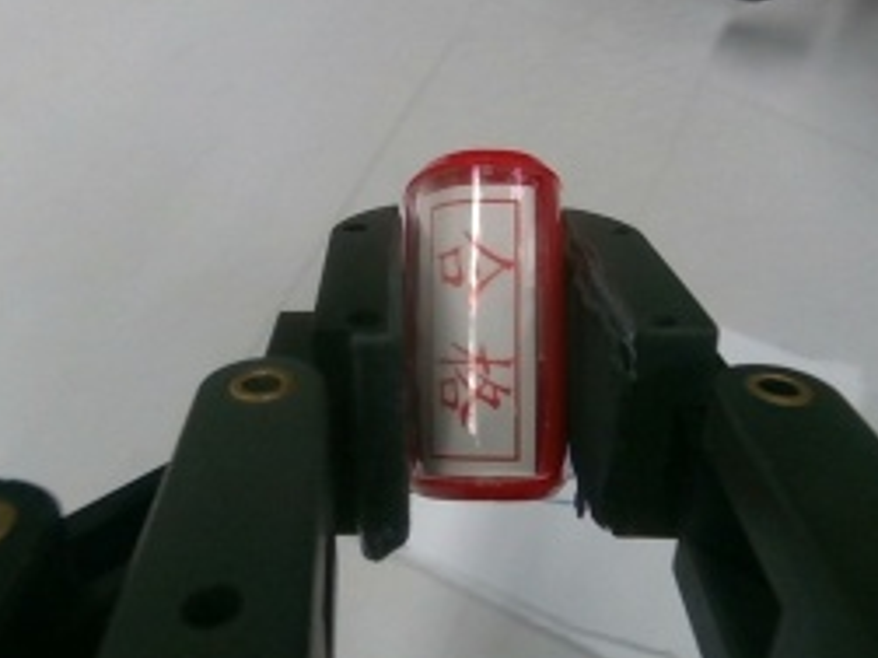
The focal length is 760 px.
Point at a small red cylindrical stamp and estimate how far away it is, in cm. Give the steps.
Location: (480, 208)
Opposite edges: (481, 151), (487, 498)
Apparent size = √((487 − 481)² + (498 − 151)²) = 347 px
Actual size ≈ 4.7 cm
Depth = focal length × actual size / apparent size = 760 × 4.7 / 347 = 10.3 cm
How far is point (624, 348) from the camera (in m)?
0.084
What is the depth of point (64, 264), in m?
0.246
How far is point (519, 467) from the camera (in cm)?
10.0
